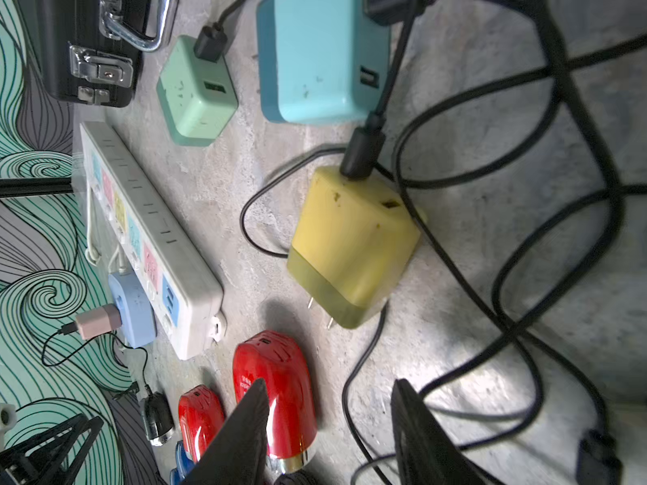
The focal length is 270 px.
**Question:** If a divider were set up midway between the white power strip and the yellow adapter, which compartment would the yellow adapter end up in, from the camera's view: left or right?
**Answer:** right

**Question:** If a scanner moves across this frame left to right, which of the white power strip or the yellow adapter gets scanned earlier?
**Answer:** the white power strip

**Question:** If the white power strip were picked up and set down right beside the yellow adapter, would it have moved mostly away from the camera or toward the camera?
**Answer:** toward the camera

